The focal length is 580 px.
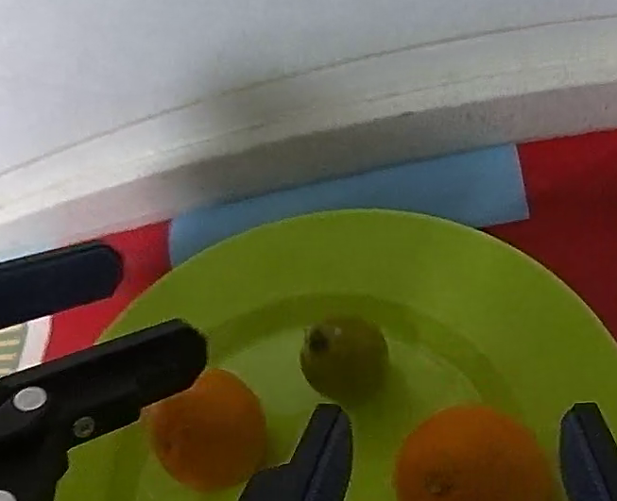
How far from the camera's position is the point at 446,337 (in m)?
0.184

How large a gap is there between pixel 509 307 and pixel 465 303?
0.015m

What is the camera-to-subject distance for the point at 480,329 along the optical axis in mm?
178

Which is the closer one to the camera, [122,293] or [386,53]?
[386,53]

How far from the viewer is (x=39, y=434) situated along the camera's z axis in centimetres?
10.1

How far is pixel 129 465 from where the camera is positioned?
20.3 cm

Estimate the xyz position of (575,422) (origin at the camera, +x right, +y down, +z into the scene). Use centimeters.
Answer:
(4.9, 3.2, 9.6)

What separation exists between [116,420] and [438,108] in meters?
0.159

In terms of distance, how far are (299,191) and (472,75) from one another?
0.281ft

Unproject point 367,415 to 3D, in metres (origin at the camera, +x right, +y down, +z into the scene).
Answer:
(0.018, 0.053, 0.183)

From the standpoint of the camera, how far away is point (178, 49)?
0.223 meters

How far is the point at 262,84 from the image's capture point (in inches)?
9.13

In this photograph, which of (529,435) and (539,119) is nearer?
(529,435)

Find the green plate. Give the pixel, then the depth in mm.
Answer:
[541,275], 174 mm

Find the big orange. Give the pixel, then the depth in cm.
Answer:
[474, 479], 12.9 cm

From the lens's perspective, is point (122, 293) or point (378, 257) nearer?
point (378, 257)

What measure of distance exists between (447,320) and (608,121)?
0.342 ft

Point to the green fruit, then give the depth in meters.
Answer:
(344, 356), 0.180 meters

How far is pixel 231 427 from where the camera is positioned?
168 mm

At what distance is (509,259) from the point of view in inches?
7.20
